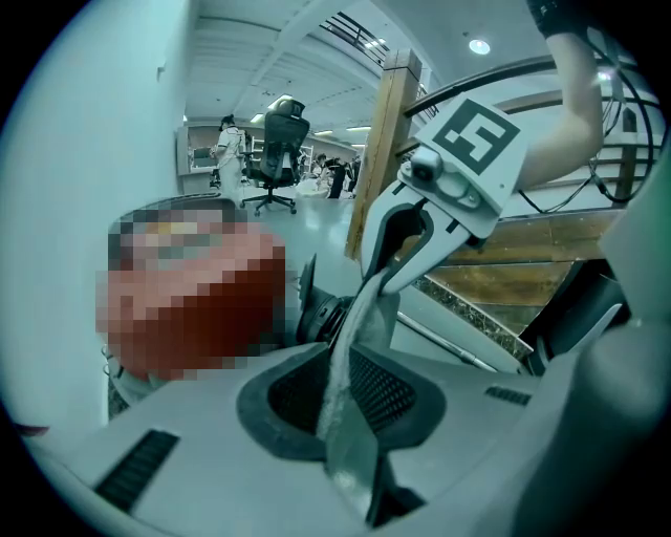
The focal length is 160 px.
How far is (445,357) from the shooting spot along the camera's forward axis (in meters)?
0.510

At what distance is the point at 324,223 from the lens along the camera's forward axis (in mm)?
1618

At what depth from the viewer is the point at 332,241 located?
50.17 inches

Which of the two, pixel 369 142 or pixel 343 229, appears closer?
pixel 369 142

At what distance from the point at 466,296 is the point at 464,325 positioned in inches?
6.12

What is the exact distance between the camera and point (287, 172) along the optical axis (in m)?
1.470

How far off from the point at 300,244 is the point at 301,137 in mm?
1192

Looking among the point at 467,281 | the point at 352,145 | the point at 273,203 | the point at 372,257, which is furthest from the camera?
the point at 352,145

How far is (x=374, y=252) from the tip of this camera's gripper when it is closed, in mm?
91

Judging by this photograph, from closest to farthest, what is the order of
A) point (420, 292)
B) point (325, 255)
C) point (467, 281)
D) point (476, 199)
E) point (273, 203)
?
point (476, 199), point (467, 281), point (420, 292), point (325, 255), point (273, 203)

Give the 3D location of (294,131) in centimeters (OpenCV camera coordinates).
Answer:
(-39.2, -133.1, 123.9)

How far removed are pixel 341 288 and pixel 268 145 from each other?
4.933 ft

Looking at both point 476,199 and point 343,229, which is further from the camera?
point 343,229

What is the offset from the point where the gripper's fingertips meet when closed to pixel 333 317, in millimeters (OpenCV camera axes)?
(-8, -8, 32)

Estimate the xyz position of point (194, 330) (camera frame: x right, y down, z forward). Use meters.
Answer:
(-0.086, 0.039, 0.075)

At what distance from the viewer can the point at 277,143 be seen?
1247mm

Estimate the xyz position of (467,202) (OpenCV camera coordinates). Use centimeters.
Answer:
(10.9, -5.3, 10.2)

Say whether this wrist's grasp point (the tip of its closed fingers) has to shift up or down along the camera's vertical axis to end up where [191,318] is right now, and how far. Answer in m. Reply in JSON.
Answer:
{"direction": "up", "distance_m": 0.023}

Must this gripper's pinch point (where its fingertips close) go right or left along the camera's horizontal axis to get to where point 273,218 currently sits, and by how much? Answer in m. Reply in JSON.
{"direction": "left", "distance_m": 0.637}

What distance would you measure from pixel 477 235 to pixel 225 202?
245mm

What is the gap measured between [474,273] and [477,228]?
785 millimetres

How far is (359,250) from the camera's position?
0.993 meters

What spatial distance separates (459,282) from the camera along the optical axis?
700 mm

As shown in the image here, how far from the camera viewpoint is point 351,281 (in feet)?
2.826

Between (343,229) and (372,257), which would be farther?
(343,229)

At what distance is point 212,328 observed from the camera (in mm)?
84

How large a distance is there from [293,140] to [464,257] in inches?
68.52
